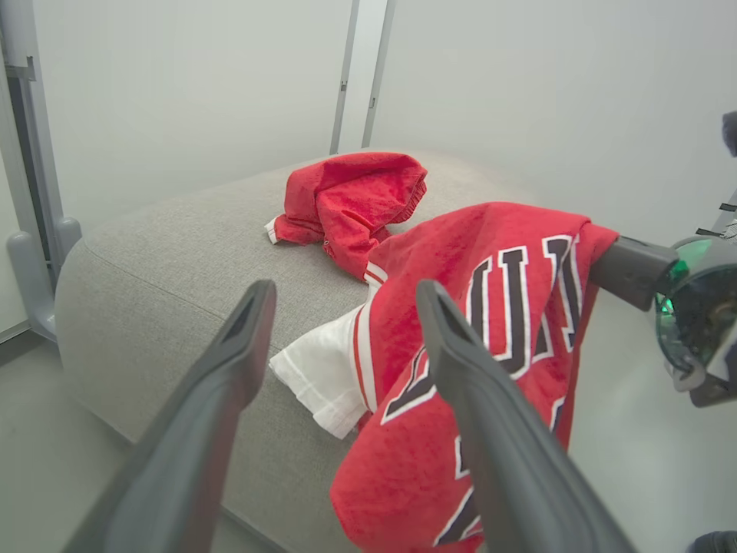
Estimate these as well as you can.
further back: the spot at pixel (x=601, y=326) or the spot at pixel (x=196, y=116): The spot at pixel (x=601, y=326).
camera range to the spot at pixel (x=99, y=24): 0.57 m.
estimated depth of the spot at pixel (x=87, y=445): 0.55 m.
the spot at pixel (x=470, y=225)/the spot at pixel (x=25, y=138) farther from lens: The spot at pixel (x=25, y=138).
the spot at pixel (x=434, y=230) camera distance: 0.21 m.
